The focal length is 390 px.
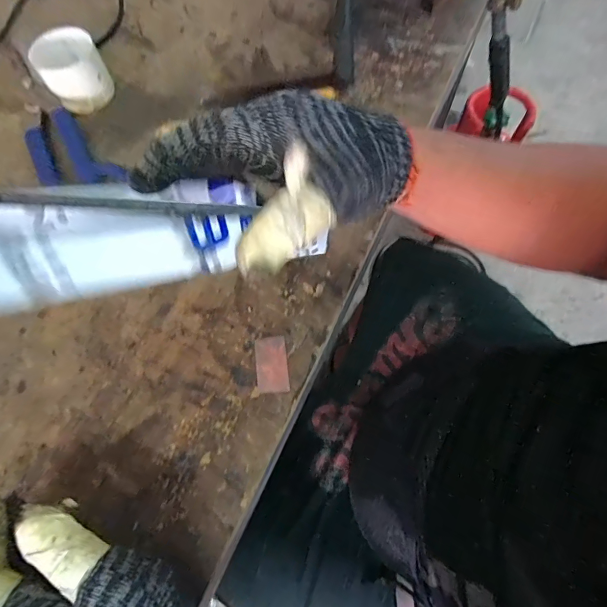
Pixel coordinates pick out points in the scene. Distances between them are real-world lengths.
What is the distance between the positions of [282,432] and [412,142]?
22.3 centimetres

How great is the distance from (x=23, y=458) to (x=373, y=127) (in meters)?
0.34

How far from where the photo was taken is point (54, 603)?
0.656ft

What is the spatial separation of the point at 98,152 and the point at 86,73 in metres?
0.08

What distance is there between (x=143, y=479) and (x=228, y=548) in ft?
0.26

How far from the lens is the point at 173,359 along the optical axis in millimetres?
326

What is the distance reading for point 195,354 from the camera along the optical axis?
0.33 m

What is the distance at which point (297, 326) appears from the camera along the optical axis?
335 millimetres

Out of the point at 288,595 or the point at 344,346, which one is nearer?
the point at 288,595

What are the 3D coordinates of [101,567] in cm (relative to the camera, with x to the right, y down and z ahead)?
(-10.5, 13.7, 20.3)

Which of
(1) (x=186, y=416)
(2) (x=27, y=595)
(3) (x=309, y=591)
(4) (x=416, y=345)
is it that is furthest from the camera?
(4) (x=416, y=345)

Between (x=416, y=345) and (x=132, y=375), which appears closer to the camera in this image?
(x=132, y=375)

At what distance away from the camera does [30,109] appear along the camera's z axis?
0.43 meters

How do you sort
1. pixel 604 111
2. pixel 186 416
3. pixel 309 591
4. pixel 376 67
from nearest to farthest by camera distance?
pixel 186 416 → pixel 309 591 → pixel 376 67 → pixel 604 111

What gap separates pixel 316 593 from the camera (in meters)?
0.39

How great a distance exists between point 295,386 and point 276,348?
0.118 ft

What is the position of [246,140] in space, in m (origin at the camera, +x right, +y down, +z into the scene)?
(-0.029, -0.085, 0.203)

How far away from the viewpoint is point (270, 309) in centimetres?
34.0

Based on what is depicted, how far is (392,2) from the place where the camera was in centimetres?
48.1

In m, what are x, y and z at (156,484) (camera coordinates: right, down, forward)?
(-0.109, 0.134, 0.289)

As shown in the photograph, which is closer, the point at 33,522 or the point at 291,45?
the point at 33,522

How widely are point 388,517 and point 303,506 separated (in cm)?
10.1

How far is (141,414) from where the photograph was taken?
0.31 metres
